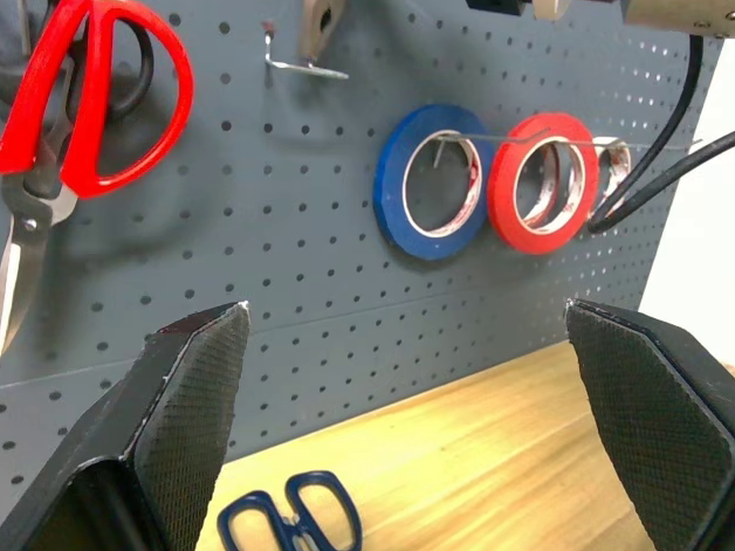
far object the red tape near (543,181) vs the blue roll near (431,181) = the red tape
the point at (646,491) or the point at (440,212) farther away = the point at (440,212)
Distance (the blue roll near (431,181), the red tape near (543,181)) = 13 centimeters
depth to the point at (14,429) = 26 centimeters
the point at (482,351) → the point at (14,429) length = 39 centimeters
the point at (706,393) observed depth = 6 centimeters
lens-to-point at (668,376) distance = 7 centimeters
